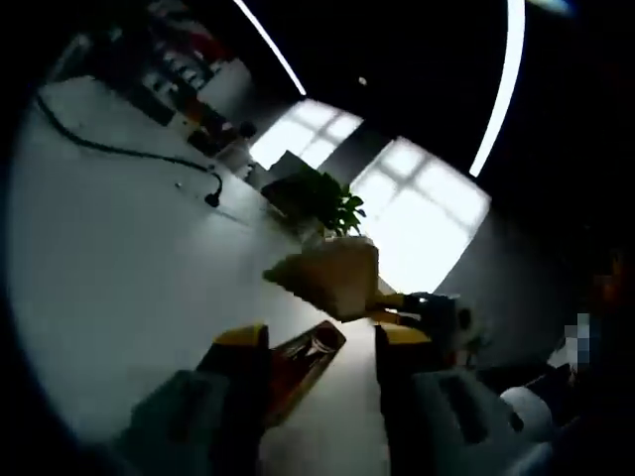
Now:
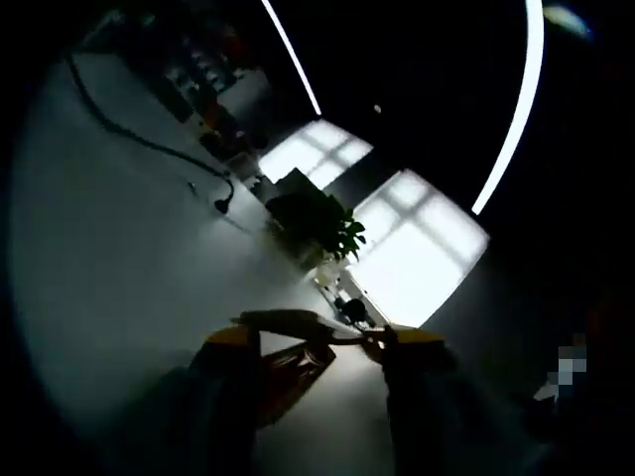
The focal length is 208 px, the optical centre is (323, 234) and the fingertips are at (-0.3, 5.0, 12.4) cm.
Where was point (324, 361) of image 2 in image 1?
[334, 347]
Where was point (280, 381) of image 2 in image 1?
[289, 374]
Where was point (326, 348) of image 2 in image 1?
[336, 332]
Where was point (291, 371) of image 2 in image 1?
[300, 361]
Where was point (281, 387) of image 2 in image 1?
[290, 380]
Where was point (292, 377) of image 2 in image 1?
[301, 368]
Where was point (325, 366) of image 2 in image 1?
[335, 352]
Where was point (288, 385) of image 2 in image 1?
[297, 377]
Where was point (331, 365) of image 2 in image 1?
[342, 350]
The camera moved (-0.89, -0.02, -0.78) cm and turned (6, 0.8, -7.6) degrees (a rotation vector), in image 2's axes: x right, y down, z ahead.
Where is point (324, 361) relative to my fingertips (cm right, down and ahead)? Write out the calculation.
Same point in image 1: (334, 347)
Lens distortion: too large to triangulate
Depth ≈ 25.2 cm
Right of the camera ≈ 0.2 cm
Down from the camera ≈ 17.7 cm
From the fingertips = (right, down, depth) − fingertips = (0.2, 17.7, 25.2) − (-0.3, 5.0, 12.4) = (0.5, 12.7, 12.8) cm
Between the fingers? no
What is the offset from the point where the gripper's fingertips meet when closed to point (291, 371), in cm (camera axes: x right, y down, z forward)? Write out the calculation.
Same point in image 1: (300, 361)
Lens distortion: too large to triangulate
Depth ≈ 18.4 cm
Right of the camera ≈ -3.4 cm
Down from the camera ≈ 14.5 cm
From the fingertips = (right, down, depth) − fingertips = (-3.4, 14.5, 18.4) − (-0.3, 5.0, 12.4) = (-3.1, 9.5, 6.0) cm
Between the fingers? no
